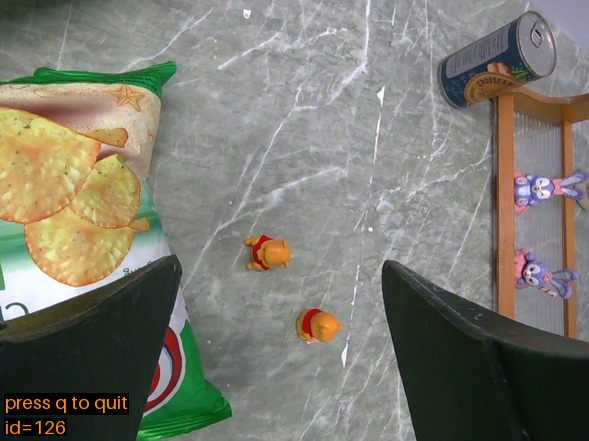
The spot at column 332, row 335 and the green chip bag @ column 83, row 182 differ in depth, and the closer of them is the green chip bag @ column 83, row 182.
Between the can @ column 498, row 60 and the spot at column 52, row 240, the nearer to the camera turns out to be the spot at column 52, row 240.
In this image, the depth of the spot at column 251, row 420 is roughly 33.0 cm.
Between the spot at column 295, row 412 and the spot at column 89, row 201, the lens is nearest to the spot at column 89, row 201.
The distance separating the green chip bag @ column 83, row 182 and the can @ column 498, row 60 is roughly 43.5 cm.
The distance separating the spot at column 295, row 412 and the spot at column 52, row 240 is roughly 27.2 cm.
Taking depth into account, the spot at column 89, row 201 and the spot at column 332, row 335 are 22.5 cm apart.
